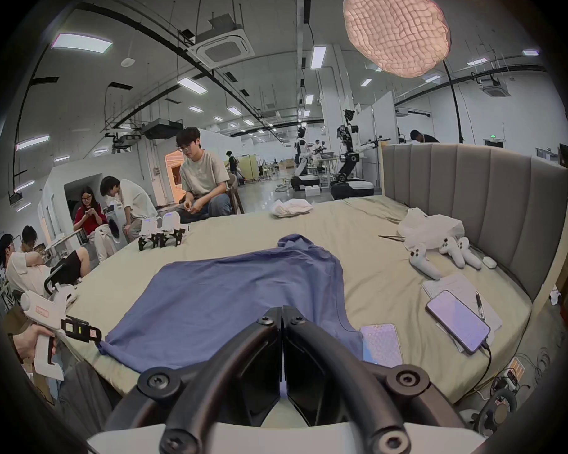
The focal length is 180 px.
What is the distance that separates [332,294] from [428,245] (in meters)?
0.377

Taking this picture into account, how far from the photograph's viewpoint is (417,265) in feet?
1.295

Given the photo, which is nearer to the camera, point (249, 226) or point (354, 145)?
point (249, 226)

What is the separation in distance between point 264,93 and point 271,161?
10.436 feet

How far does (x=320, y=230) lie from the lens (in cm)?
74.1

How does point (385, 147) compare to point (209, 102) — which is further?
point (209, 102)

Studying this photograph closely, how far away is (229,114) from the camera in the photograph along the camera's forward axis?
6532 millimetres

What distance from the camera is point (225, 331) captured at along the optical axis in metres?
0.320

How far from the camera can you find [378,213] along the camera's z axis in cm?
79.7

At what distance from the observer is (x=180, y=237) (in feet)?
2.894

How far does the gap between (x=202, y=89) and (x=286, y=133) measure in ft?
13.239

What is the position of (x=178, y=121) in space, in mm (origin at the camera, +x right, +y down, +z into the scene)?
(-4470, -4507, 5729)

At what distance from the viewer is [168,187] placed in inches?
262.88

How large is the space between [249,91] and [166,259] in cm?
817.6

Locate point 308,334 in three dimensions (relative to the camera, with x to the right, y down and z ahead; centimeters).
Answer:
(1.1, 4.9, 7.0)

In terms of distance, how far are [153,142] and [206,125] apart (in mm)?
2558

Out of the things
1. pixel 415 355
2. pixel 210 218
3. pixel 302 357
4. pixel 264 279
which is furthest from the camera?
pixel 210 218

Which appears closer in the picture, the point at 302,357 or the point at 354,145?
the point at 302,357

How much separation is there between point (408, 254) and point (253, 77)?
26.501 feet

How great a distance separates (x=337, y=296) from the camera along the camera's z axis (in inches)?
14.54

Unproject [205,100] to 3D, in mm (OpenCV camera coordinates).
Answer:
(-3253, -5312, 5685)

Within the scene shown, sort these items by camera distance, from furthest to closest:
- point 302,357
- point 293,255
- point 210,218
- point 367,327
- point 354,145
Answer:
point 354,145
point 210,218
point 293,255
point 367,327
point 302,357

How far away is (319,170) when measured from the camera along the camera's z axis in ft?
14.460
